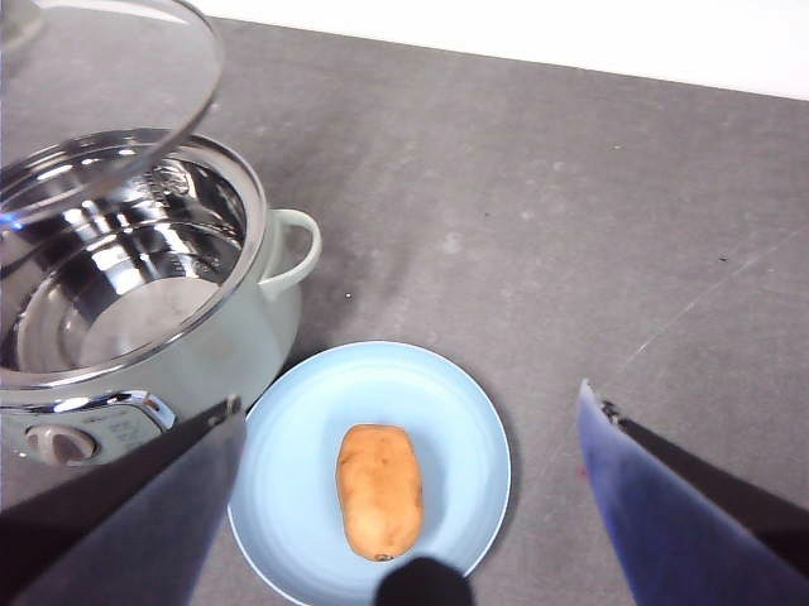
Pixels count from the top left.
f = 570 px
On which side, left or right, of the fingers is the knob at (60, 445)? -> left
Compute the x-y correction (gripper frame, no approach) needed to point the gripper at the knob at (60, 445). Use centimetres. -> left: 22.0, down: 14.0
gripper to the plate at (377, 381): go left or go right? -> left
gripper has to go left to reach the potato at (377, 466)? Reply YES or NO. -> YES
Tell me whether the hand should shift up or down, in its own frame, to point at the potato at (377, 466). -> down
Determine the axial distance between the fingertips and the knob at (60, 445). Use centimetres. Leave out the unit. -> 18.5
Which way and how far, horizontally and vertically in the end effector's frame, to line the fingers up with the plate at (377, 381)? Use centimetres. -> left: 3.0, down: 15.6
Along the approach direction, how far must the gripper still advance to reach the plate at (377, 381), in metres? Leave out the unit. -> 0.292
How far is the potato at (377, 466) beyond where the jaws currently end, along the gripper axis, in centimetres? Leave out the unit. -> 19.0
